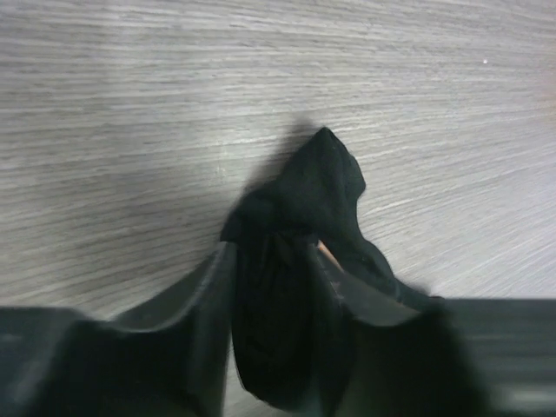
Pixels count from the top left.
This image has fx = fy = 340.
Estimate how far from the lens point column 448, row 169 is. Give it in centimetres. No need to be exact.

Its depth is about 24 cm.

Can you tell how far point column 215, row 113 is from the camera, in centimetres? No need to be exact.

The camera is 14 cm from point column 215, row 113.

how far is point column 207, row 95 from point column 448, row 169 in real life
Give it in centimetres. No need to be exact.

18 cm

